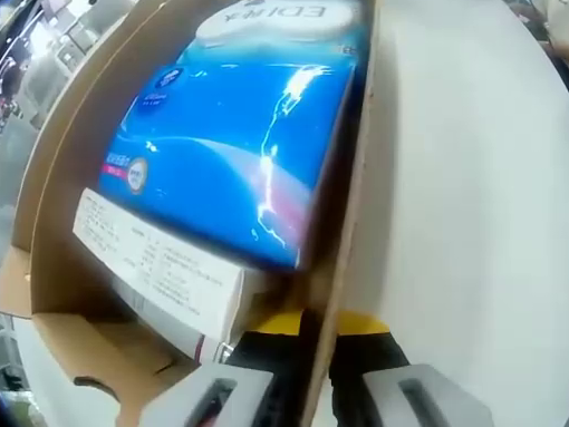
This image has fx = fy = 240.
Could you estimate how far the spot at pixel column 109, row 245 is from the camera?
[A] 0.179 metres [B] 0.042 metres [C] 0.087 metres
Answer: [C]
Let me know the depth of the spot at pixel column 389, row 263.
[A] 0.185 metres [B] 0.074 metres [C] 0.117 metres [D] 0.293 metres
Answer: [C]
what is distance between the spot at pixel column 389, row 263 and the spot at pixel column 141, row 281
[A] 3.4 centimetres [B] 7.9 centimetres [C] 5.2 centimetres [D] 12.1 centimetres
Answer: [D]
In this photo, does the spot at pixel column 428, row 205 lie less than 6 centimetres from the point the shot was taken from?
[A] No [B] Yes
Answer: [A]
